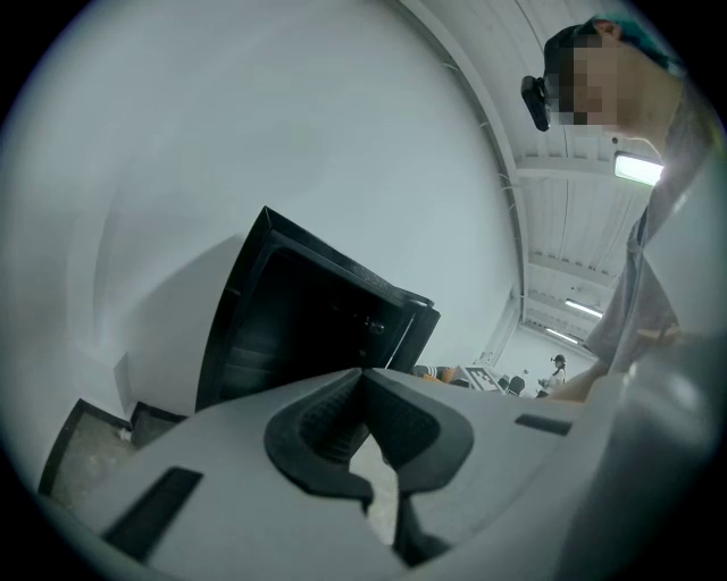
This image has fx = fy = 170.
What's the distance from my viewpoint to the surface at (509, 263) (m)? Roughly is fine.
Estimated at 2.07 m.
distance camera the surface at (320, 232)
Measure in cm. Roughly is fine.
I'd estimate 61 cm.
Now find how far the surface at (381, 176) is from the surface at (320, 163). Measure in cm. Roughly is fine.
Roughly 27 cm in a straight line.
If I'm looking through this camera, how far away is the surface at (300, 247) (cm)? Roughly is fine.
Maybe 22 cm.
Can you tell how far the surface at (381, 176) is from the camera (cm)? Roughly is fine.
The depth is 67 cm.
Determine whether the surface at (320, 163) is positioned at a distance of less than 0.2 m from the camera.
No.
